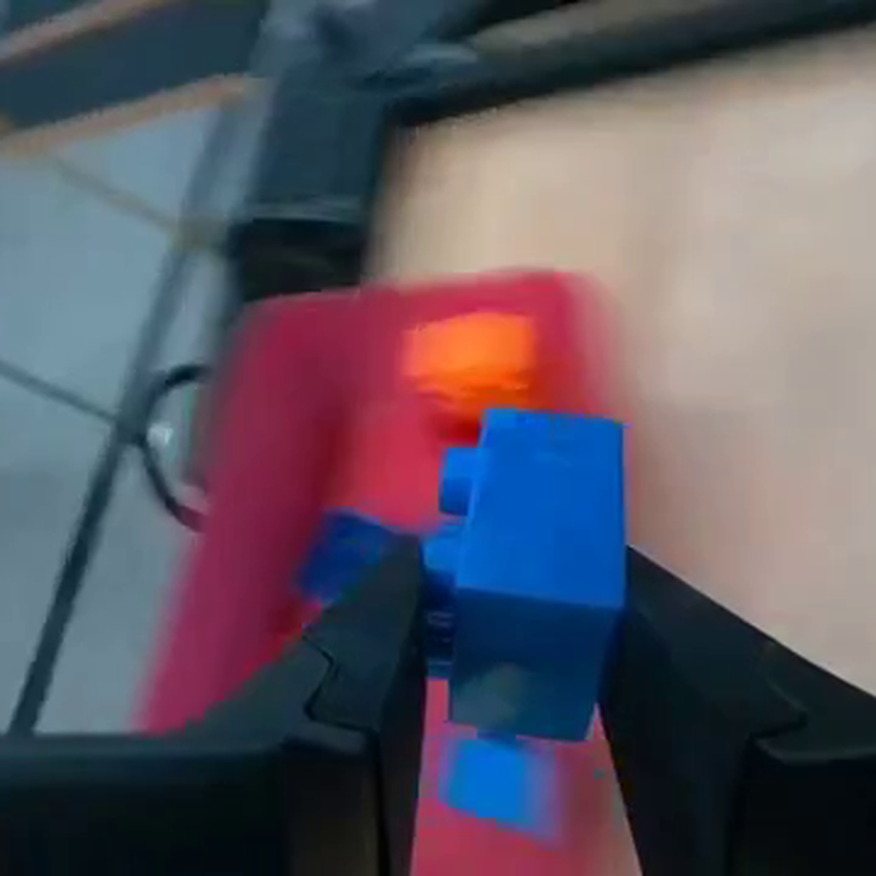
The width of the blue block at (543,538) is 19 mm.
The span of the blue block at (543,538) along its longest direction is 42 mm.
